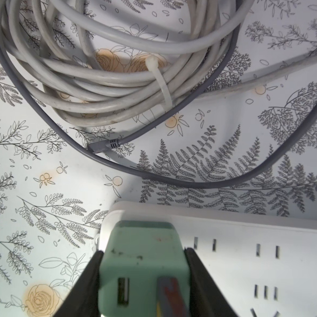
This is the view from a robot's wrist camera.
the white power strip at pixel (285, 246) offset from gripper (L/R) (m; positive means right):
0.09
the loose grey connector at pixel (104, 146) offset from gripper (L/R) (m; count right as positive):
-0.03
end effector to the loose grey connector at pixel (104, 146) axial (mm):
82
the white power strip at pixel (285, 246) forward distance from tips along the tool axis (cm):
2
